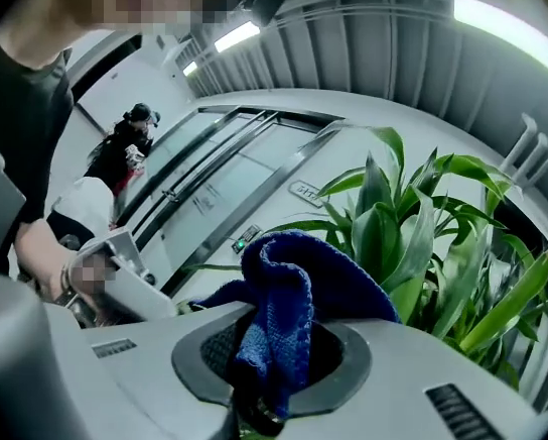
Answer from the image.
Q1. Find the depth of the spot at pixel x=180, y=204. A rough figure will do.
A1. I'd estimate 141 cm.

